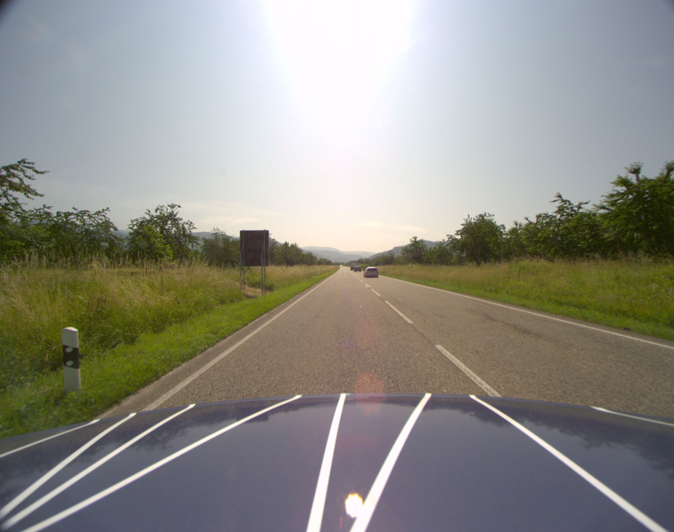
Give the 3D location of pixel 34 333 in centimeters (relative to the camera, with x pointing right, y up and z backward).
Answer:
(-539, -120, -462)

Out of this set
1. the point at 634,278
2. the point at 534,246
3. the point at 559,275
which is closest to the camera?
the point at 634,278

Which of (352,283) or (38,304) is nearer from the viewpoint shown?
(38,304)

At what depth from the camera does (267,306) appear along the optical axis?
9991mm

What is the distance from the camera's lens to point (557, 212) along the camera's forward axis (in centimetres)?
2383

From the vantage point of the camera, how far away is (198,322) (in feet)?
25.0

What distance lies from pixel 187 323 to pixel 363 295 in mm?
8309

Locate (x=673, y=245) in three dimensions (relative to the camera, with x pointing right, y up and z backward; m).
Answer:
(20.72, 1.24, -14.91)

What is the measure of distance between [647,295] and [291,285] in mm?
19549

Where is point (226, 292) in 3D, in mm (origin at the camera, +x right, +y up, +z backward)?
(-4655, -1101, -10695)

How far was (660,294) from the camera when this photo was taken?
746 centimetres

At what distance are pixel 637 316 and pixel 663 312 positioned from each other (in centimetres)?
81

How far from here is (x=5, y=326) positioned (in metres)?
4.11

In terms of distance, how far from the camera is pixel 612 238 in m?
16.3

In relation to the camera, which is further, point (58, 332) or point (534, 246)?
point (534, 246)

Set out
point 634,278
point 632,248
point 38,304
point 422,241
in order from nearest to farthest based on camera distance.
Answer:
1. point 38,304
2. point 634,278
3. point 632,248
4. point 422,241

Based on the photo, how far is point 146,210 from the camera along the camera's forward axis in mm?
25768

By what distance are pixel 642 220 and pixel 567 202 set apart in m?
7.49

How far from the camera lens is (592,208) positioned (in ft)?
54.0

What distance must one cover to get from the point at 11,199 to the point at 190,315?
1268 cm

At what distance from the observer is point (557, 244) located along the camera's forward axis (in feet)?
72.5

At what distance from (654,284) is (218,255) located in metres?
77.0
